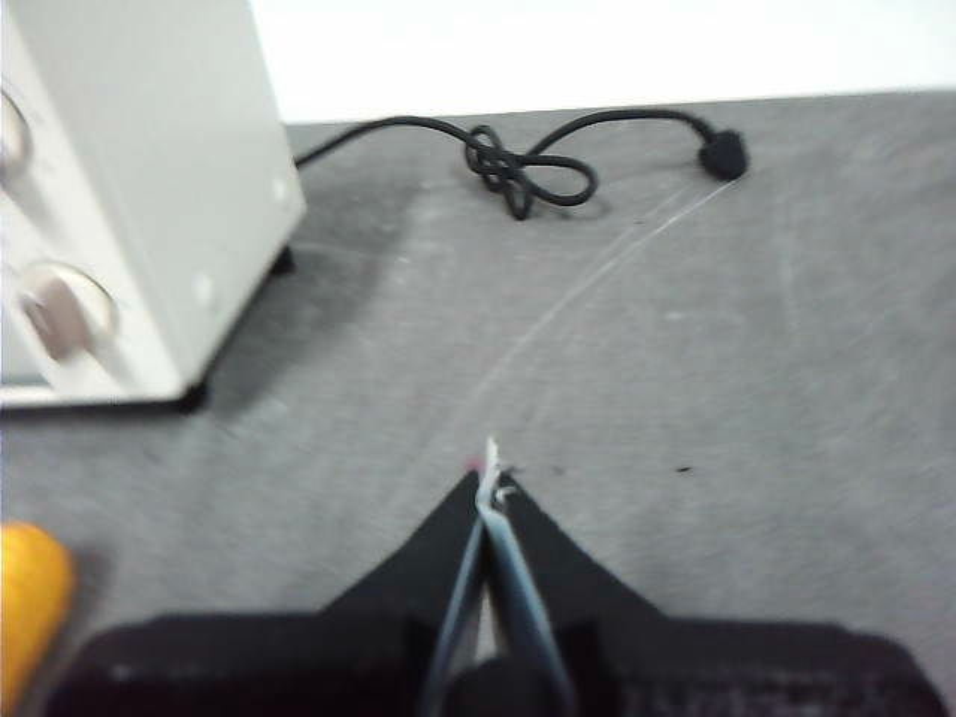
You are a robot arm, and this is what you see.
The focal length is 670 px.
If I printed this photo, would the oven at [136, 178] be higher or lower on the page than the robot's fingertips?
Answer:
Higher.
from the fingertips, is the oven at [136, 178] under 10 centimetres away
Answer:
No.
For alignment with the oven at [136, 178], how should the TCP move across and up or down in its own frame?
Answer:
14.4 centimetres to the left / 4.0 centimetres up.
